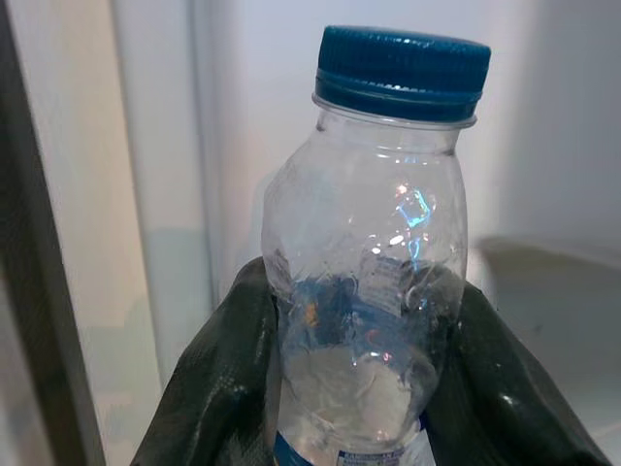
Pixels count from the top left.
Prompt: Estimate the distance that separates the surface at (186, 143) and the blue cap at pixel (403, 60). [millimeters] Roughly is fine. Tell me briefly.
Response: Approximately 75 mm.

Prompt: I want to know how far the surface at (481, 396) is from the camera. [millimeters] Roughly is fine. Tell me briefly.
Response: It's 62 mm away.

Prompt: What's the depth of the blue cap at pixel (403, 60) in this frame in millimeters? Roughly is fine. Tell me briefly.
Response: The depth is 61 mm.

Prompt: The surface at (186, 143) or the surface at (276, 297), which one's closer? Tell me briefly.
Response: It's the surface at (276, 297).

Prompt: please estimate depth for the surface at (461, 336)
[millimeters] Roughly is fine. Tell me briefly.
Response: The depth is 68 mm.

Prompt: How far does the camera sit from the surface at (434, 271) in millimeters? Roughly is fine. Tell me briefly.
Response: 72 mm or so.

